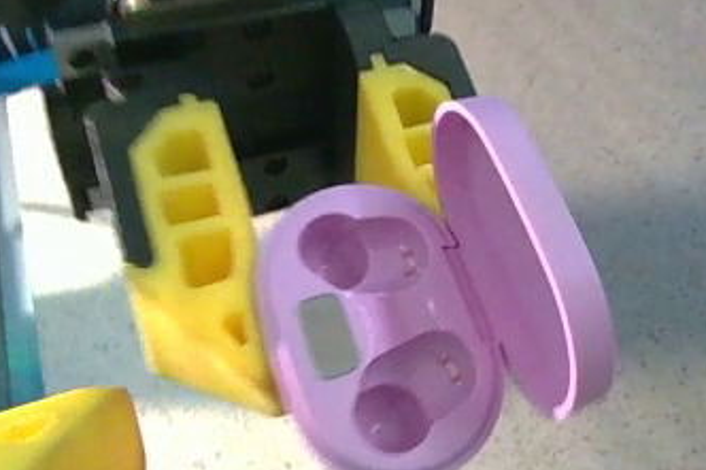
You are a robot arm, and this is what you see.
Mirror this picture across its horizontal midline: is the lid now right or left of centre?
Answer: Right
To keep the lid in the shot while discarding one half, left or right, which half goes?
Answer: Left
